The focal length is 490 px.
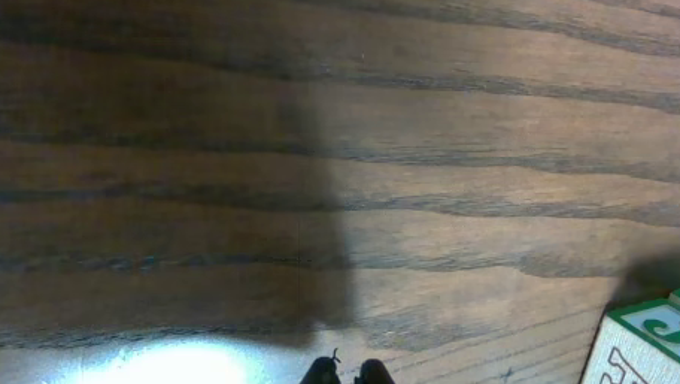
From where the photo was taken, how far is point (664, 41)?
0.366 ft

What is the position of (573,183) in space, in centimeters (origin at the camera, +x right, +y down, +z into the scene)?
(5.7, -0.2, 11.6)

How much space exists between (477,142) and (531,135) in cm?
1.4

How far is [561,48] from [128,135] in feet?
0.277

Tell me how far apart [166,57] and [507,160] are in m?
0.071

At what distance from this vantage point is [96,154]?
7.2cm

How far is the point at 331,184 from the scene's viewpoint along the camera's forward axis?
3.53 inches

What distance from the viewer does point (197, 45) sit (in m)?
0.072

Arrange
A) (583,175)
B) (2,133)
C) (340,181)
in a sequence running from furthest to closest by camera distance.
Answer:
(583,175) → (340,181) → (2,133)

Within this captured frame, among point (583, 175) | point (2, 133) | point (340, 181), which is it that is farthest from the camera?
point (583, 175)

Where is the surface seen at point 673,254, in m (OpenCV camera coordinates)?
(0.104, 0.020, 0.147)

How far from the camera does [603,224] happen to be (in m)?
0.127

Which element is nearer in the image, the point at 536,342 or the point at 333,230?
the point at 333,230

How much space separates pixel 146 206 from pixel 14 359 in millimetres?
33

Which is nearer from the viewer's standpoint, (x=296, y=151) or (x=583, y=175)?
(x=296, y=151)

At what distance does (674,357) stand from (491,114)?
0.283ft

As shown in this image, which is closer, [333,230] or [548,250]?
[333,230]

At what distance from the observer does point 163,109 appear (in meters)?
0.073

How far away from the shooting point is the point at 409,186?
0.097 meters

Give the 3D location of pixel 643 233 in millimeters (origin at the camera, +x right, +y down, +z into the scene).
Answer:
(87, 12, 136)

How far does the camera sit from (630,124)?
11.7cm

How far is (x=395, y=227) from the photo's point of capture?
9.9 cm

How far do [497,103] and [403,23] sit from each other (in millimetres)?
28
